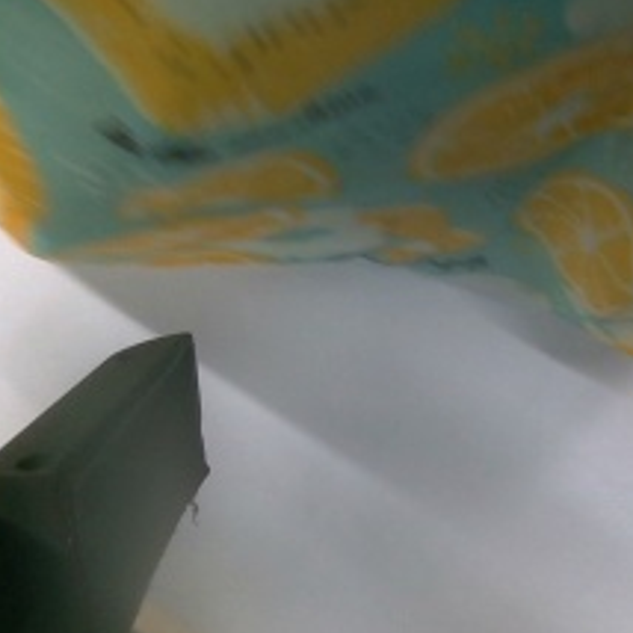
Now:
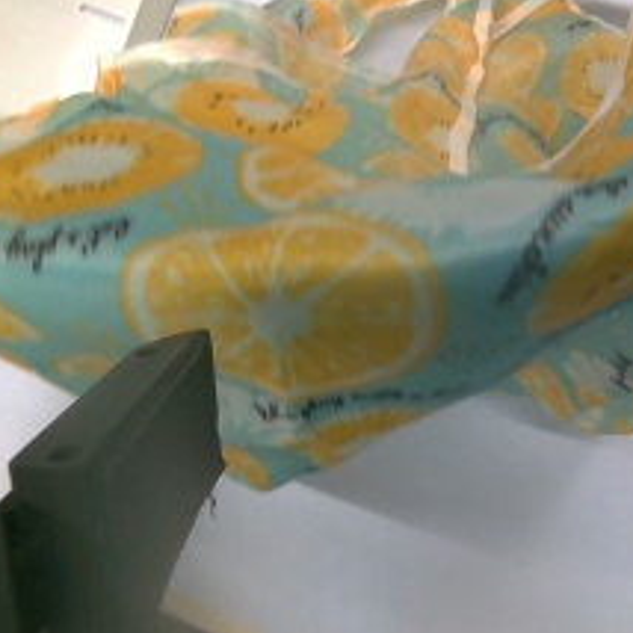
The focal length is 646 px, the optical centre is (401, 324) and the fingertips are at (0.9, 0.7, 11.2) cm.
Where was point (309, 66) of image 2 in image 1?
out of view
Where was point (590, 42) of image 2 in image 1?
out of view
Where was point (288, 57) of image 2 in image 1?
out of view
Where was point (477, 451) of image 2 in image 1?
[458, 367]
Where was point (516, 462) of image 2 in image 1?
[504, 393]
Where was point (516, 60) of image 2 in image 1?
out of view
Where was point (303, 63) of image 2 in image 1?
out of view
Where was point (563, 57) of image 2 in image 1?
out of view
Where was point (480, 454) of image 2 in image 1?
[459, 370]
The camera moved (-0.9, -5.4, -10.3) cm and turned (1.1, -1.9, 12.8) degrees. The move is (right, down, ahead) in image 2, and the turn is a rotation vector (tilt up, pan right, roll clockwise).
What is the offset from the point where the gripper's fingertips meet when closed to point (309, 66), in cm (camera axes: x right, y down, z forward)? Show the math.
Same point in image 1: out of view, so can't triangulate
Estimated depth: about 33.3 cm
Right of the camera = (x - centre x) * depth / focal length = (309 - 401) * 33.3 / 646 = -4.7 cm
Down from the camera = (y - centre y) * depth / focal length = (66 - 324) * 33.3 / 646 = -13.3 cm
From the fingertips = (right, down, depth) - fingertips = (-4.7, -13.3, 33.3) - (0.9, 0.7, 11.2) = (-5.6, -14.0, 22.1) cm
Between the fingers? no
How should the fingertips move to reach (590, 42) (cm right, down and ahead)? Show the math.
Same point in image 1: out of view, so can't triangulate
Estimated depth: about 31.4 cm
Right of the camera = (x - centre x) * depth / focal length = (590 - 401) * 31.4 / 646 = 9.2 cm
Down from the camera = (y - centre y) * depth / focal length = (42 - 324) * 31.4 / 646 = -13.7 cm
From the fingertips = (right, down, depth) - fingertips = (9.2, -13.7, 31.4) - (0.9, 0.7, 11.2) = (8.3, -14.4, 20.2) cm
Between the fingers? no
